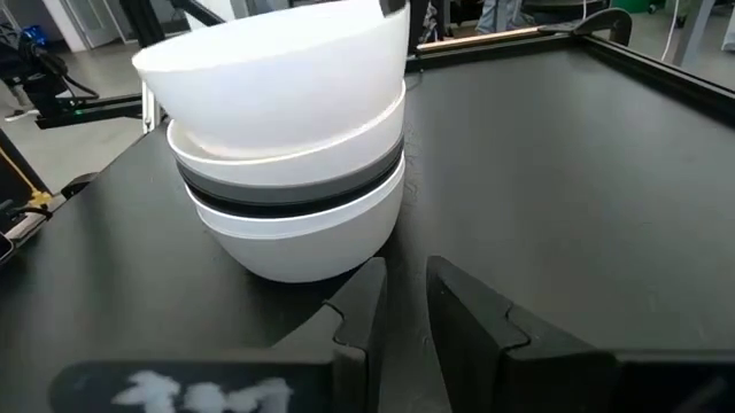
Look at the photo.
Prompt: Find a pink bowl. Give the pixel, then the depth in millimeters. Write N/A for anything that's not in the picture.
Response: N/A

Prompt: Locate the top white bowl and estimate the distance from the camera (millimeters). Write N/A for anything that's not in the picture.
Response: (276, 79), 155mm

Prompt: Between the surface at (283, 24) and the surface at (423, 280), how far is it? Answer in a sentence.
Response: The 3D distance between the surface at (423, 280) and the surface at (283, 24) comes to 213mm.

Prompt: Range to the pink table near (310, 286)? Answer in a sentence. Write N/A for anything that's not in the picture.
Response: N/A

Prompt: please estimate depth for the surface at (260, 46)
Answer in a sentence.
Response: The z-distance from the camera to the surface at (260, 46) is 273mm.

